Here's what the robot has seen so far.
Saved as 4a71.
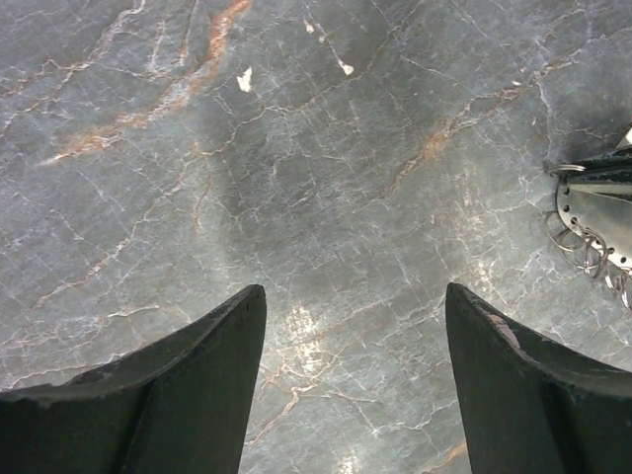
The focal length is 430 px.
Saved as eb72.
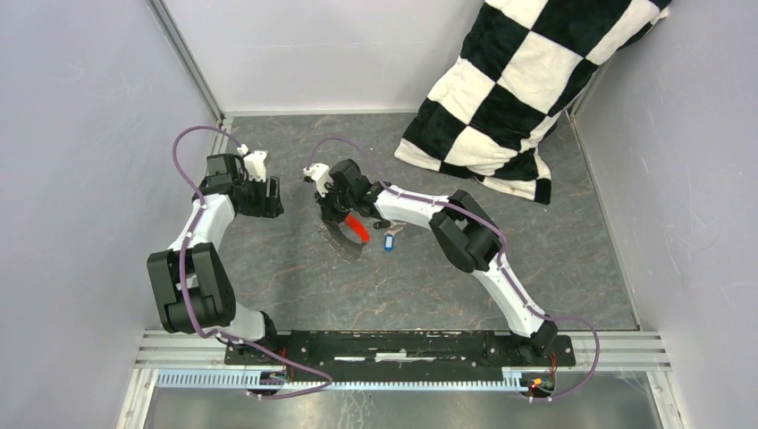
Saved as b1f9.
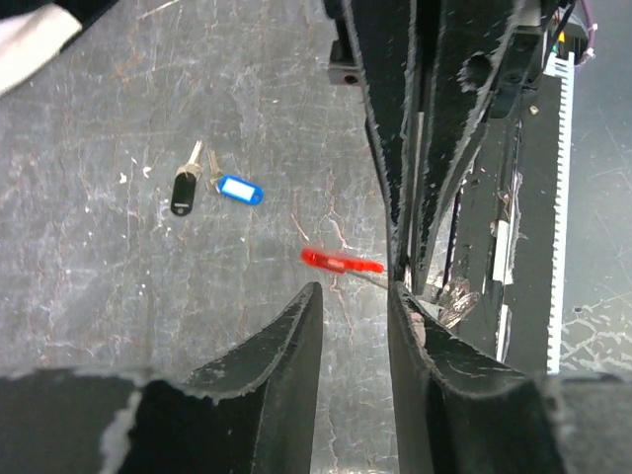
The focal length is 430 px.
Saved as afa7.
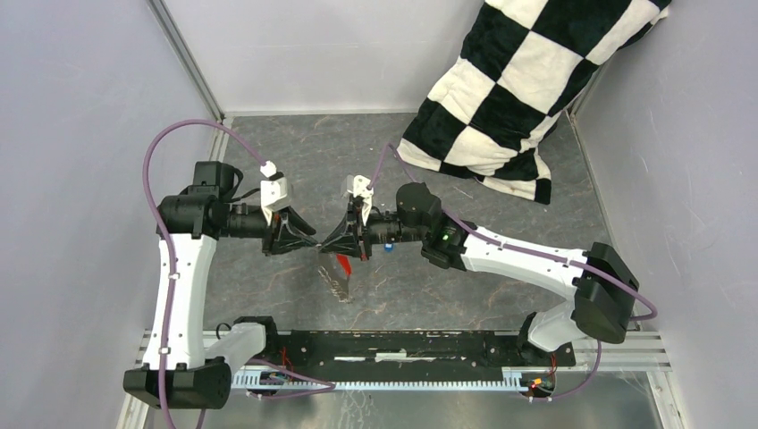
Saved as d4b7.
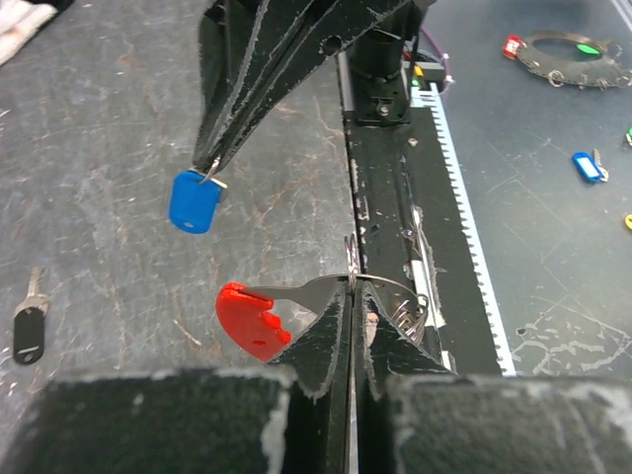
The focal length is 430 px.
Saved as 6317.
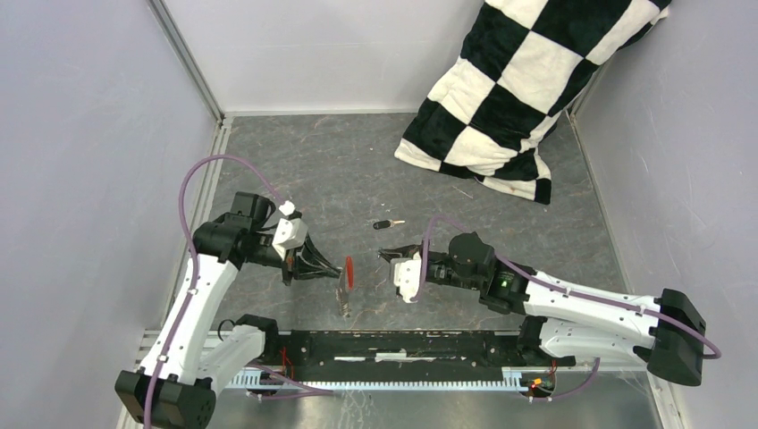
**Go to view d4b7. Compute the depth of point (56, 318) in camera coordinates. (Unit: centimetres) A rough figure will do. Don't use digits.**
thirty-eight centimetres

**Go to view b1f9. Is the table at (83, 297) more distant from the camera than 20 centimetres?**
yep

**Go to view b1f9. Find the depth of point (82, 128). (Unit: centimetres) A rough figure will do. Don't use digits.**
forty-eight centimetres

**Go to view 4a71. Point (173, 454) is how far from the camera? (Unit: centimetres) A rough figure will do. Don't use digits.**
eight centimetres

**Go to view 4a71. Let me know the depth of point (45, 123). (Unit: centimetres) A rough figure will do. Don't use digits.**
twenty centimetres

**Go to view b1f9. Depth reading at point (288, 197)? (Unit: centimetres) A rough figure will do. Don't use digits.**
forty-six centimetres

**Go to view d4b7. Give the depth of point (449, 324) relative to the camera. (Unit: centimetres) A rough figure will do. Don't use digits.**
thirty-nine centimetres

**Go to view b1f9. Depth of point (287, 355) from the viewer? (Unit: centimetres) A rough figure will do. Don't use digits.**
nine centimetres

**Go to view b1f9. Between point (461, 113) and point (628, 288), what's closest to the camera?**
point (461, 113)

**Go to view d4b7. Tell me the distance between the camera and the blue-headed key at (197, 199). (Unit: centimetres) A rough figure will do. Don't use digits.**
twenty centimetres

